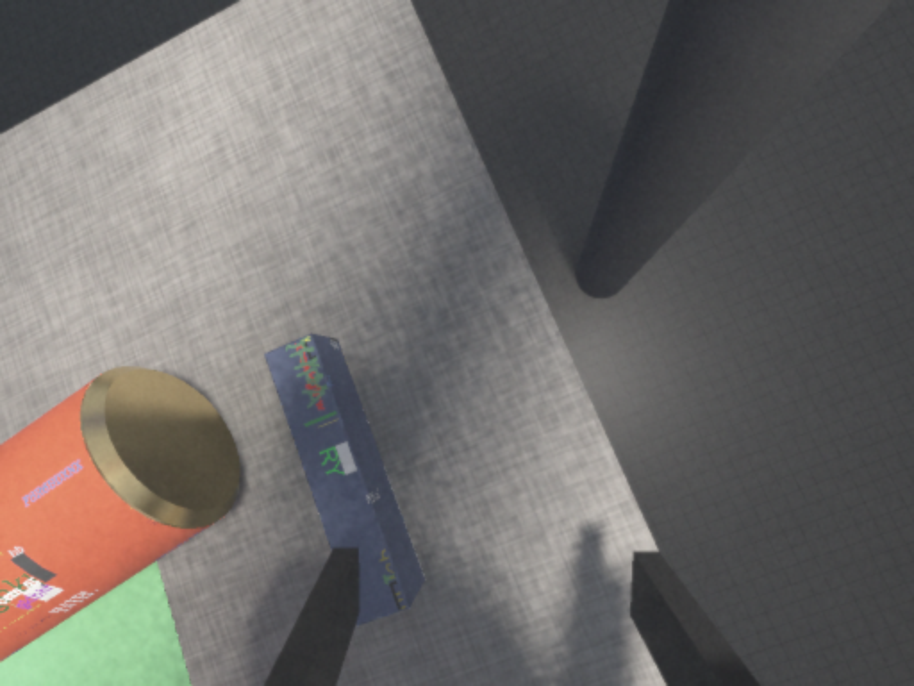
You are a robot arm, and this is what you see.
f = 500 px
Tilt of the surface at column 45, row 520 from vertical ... 76°
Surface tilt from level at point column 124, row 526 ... 41°
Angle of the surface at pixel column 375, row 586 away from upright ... 90°
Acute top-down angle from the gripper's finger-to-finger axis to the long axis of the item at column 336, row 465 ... 68°
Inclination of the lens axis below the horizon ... 80°
